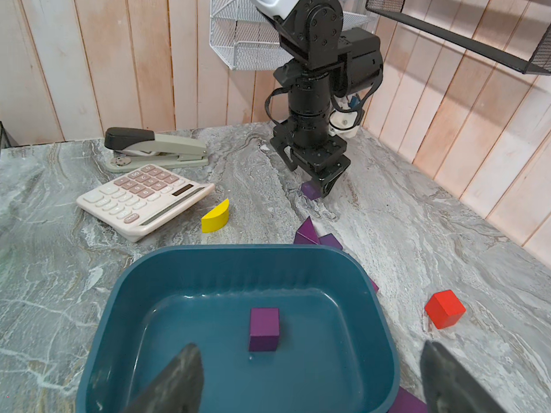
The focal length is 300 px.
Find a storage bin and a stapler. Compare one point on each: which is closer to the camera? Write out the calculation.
Storage bin: at (165, 279), depth ≈ 31.1 cm
Stapler: at (155, 149), depth ≈ 48.6 cm
Comparison: 31.1 < 48.6
Answer: storage bin
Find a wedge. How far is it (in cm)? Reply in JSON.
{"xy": [402, 411], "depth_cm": 26.7}
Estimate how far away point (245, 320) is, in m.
0.329
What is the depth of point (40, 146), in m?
0.487
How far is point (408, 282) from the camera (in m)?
0.424
